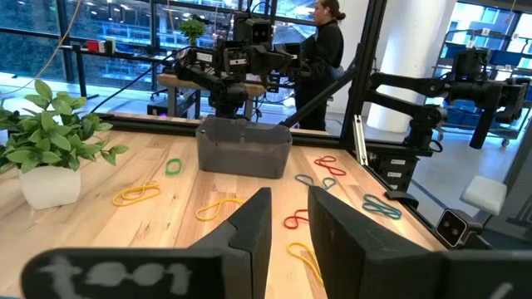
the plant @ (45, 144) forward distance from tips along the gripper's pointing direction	208 mm
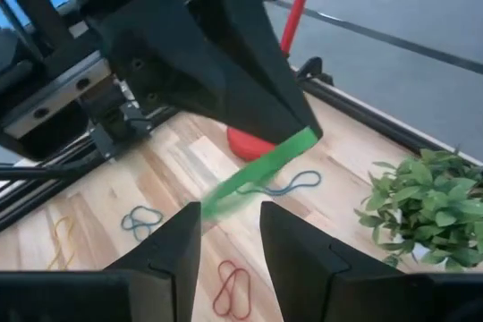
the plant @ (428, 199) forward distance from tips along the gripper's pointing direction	151 mm
